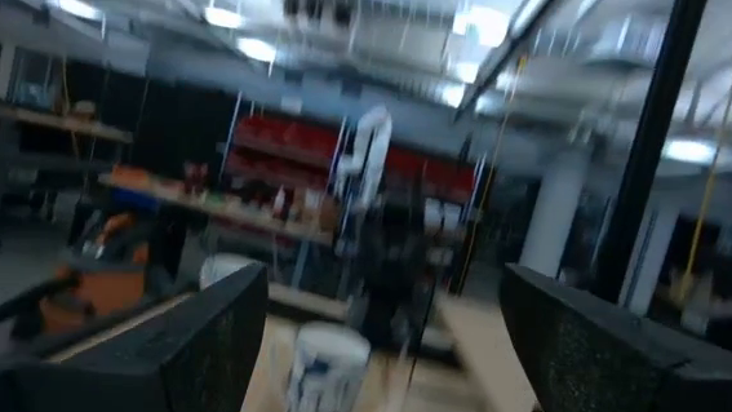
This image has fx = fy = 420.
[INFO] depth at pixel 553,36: 334.8 cm
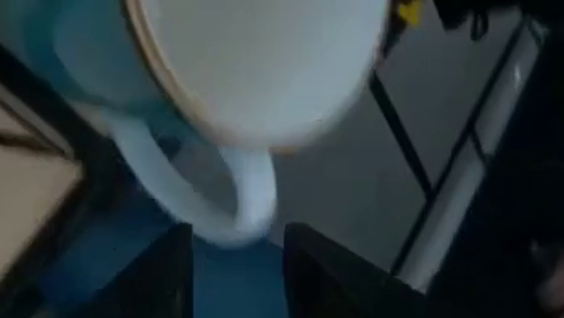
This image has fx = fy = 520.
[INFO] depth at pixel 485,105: 290.5 cm
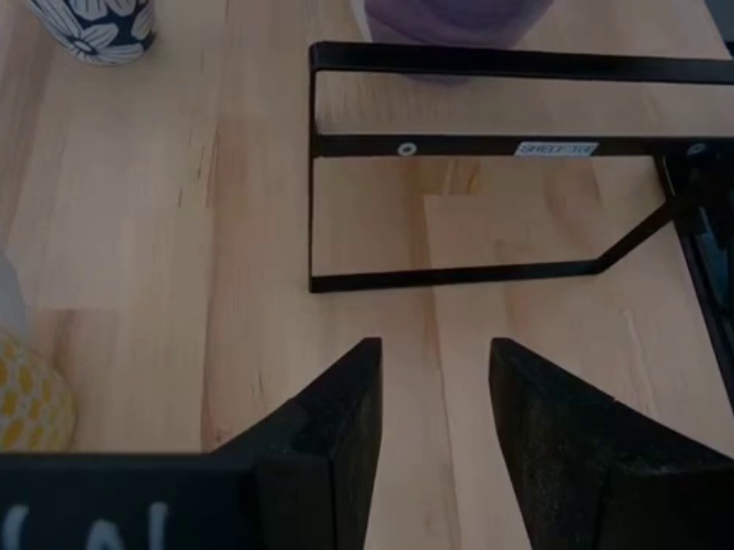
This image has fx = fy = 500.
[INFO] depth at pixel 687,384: 31.7 cm
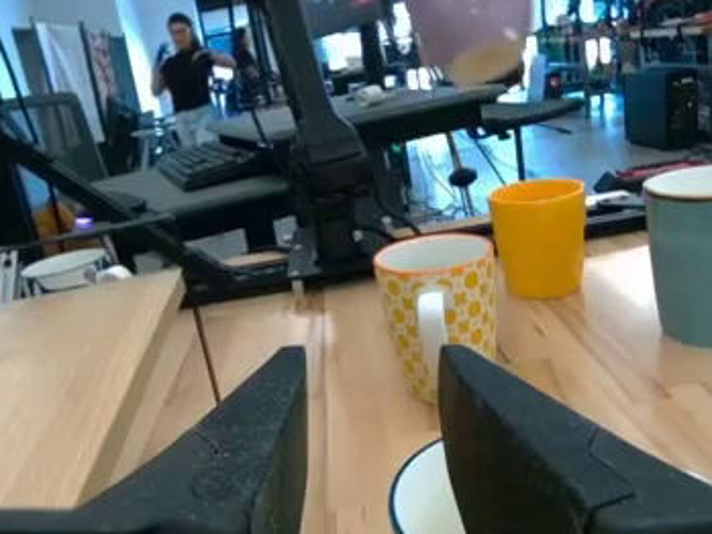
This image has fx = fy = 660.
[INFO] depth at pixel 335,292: 74.0 cm
